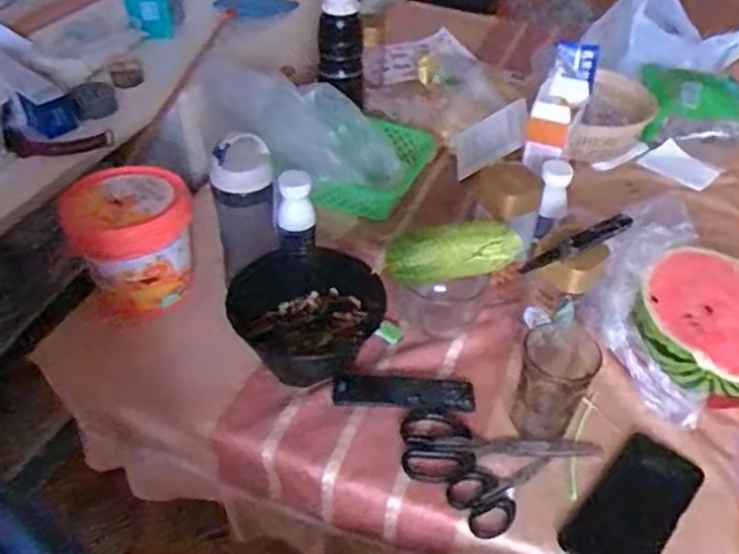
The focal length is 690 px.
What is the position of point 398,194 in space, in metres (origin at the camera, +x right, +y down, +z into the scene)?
(0.041, -0.116, 0.962)

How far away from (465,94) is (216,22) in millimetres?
433

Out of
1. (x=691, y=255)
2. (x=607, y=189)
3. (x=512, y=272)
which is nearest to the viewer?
(x=691, y=255)

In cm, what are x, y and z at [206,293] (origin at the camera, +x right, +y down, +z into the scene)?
(-19.8, 2.0, 83.8)

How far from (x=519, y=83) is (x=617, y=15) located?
250 millimetres

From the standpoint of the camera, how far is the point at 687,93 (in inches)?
42.62

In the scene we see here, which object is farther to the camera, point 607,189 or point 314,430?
point 607,189

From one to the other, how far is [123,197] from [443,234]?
0.35m

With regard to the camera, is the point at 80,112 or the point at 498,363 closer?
the point at 498,363

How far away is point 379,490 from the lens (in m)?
0.65

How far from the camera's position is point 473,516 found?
62.7 centimetres

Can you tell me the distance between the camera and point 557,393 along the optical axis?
2.114 ft

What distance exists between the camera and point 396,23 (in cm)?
144.8

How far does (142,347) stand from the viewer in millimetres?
794

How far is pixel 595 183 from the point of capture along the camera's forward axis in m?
1.03

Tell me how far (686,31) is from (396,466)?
98.4cm

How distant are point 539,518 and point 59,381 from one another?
53.3 centimetres

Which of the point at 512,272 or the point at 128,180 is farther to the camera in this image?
the point at 512,272

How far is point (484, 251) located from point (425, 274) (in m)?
0.07

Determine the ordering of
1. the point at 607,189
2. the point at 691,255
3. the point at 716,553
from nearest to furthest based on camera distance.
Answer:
the point at 716,553
the point at 691,255
the point at 607,189

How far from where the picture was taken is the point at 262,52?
106.3 centimetres

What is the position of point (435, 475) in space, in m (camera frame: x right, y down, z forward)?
(0.063, 0.191, 0.658)

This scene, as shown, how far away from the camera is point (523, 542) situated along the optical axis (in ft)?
2.01
